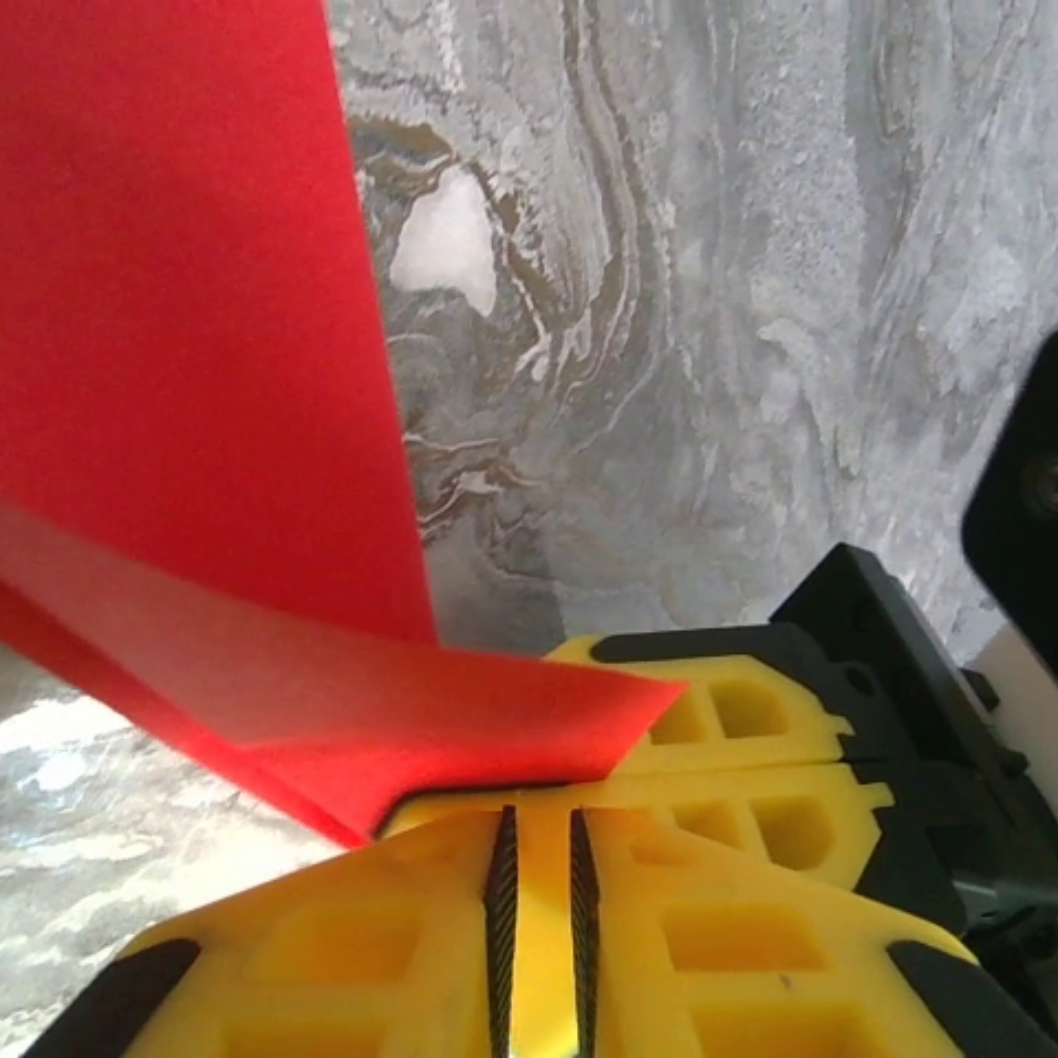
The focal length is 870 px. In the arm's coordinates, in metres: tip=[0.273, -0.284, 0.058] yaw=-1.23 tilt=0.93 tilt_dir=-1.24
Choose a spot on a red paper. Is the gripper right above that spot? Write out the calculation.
Red paper: pixel (104, 331)
Going straight down, the gripper lands at: (402, 774)
Offset right in the picture: about -0.015 m
Offset up in the picture: about 0.054 m
Picture right, in the arm's axes = (cos(yaw), sin(yaw)) = (cos(-1.23), sin(-1.23)) = (0.334, -0.942)
Picture up, in the arm's axes = (-sin(yaw), cos(yaw)) = (0.942, 0.334)
Move = offset right * picture right + offset up * picture up = -0.015 * (0.334, -0.942) + 0.054 * (0.942, 0.334) = (0.046, 0.032) m
New position = tip + move = (0.273, -0.284) + (0.046, 0.032) = (0.319, -0.252) m
Length of the move = sqrt(0.046^2 + 0.032^2) = 0.056 m
Lined up (within 0.02 m)? 0.056 >= 0.02, so no
